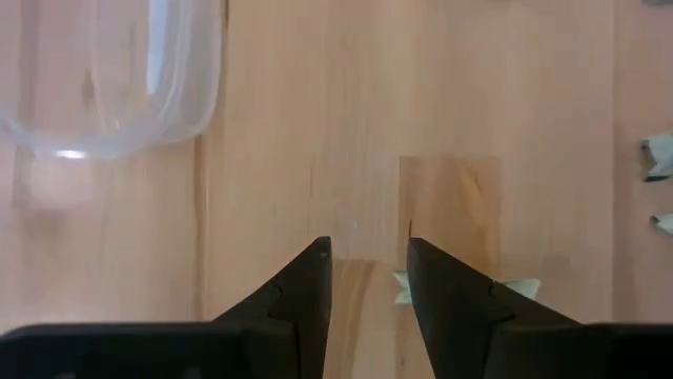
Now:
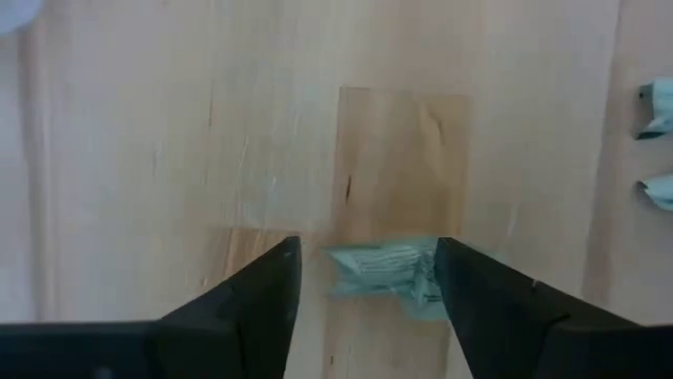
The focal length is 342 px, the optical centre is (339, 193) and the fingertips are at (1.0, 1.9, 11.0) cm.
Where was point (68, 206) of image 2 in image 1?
[220, 248]
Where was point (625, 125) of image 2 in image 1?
[633, 171]
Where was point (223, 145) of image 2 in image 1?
[320, 202]
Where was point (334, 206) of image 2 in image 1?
[400, 242]
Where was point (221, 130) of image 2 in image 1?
[319, 191]
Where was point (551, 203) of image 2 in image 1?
[575, 236]
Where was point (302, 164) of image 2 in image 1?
[375, 212]
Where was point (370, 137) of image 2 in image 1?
[423, 191]
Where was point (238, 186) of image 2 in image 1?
[331, 230]
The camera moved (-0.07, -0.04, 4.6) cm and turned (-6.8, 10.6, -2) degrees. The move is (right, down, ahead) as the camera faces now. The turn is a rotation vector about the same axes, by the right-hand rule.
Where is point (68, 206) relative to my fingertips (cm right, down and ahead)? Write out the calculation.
Match in image 1: (220, 248)
Lens distortion: small
Without the rotation = (220, 248) rotated by (6.8, -10.6, 2) degrees = (144, 204)
Parallax in x = 144 − 68 = 76 px
Pixels from centre = 144 − 339 = -195 px
Depth = (focal length × move right − pixels from centre × move ahead) ÷ parallax = (342 × (-0.07) − (-195) × 4.6) ÷ 76 = (-23.94 − (-897)) ÷ 76 = 873.06 ÷ 76 = 11.5 cm
Right of the camera = (x − centre x) × depth ÷ focal length = (68 − 339) × 11.5 ÷ 342 = -9.1 cm
Down from the camera = (y − centre y) × depth ÷ focal length = (206 − 193) × 11.5 ÷ 342 = 0.4 cm
From the fingertips = (right, down, depth) − fingertips = (-9.1, 0.4, 11.5) − (1.0, 1.9, 11.0) = (-10.1, -1.5, 0.5) cm
Would closing now pinch that exact spot? no
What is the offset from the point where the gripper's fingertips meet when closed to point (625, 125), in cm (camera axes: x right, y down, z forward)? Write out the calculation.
Match in image 1: (633, 171)
Lens distortion: small
Without the rotation = (633, 171) rotated by (6.8, -10.6, 2) degrees = (541, 143)
Parallax in x = 541 − 625 = -84 px
Pixels from centre = 541 − 339 = 202 px
Depth = (focal length × move right − pixels from centre × move ahead) ÷ parallax = (342 × (-0.07) − 202 × 4.6) ÷ (-84) = (-23.94 − 929.2) ÷ (-84) = -953.14 ÷ (-84) = 11.3 cm
Right of the camera ≈ 9.6 cm
Down from the camera ≈ -2.3 cm
From the fingertips = (right, down, depth) − fingertips = (9.6, -2.3, 11.3) − (1.0, 1.9, 11.0) = (8.6, -4.2, 0.3) cm
Would closing now pinch that exact spot? no
